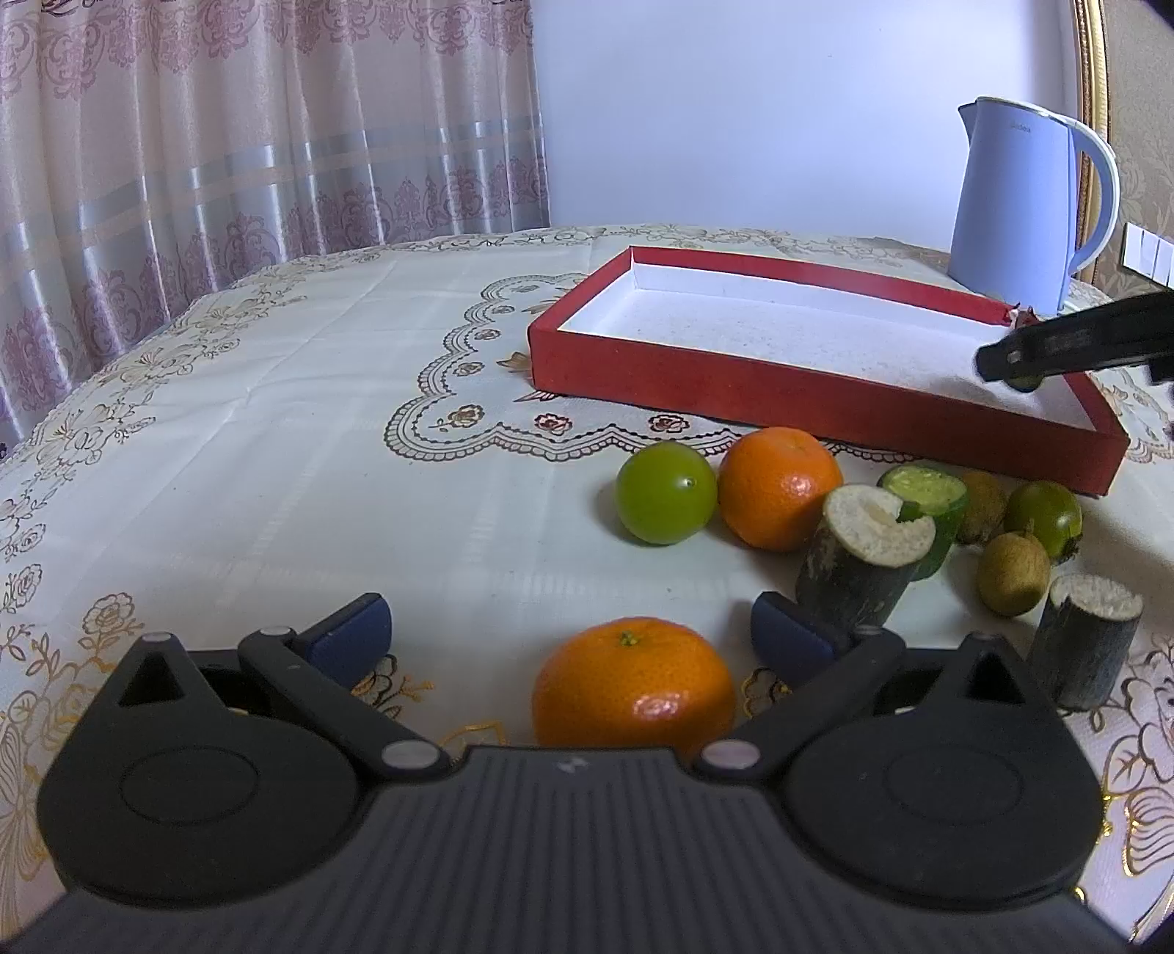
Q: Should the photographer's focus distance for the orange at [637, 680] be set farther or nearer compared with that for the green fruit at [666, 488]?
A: nearer
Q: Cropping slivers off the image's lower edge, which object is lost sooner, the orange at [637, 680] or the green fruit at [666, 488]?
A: the orange
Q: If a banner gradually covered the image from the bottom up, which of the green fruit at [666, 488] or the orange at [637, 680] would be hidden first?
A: the orange
